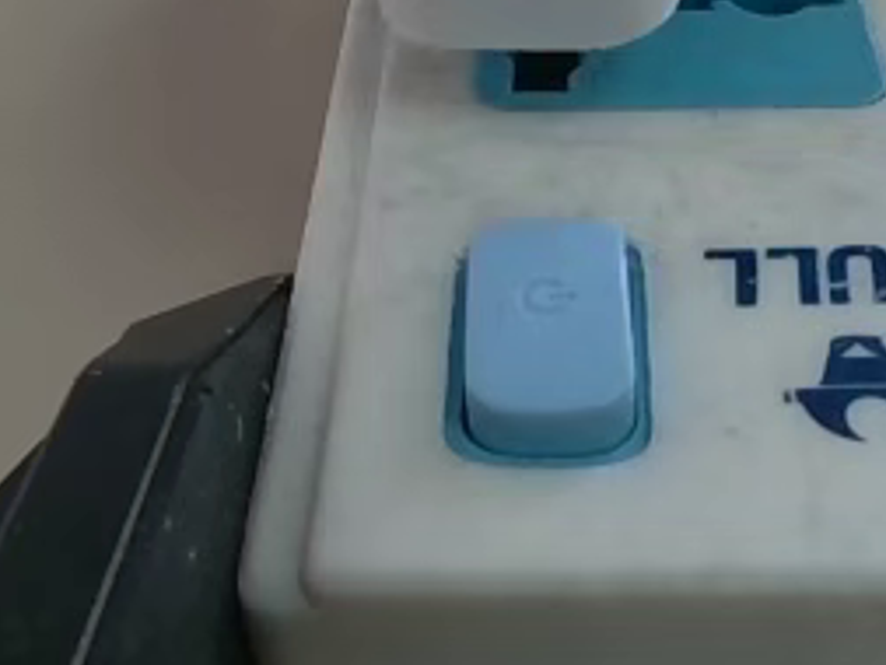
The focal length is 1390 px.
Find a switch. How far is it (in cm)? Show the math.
Location: (555, 390)
Opposite edges: (464, 339), (635, 339)
Size in pixels = 635 - 464 = 171 px
Real size: about 1.1 cm
Depth = focal length * real size / size in pixels = 1390 * 1.1 / 171 = 8.9 cm
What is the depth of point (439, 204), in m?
0.10
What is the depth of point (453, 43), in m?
0.10
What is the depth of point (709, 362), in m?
0.09
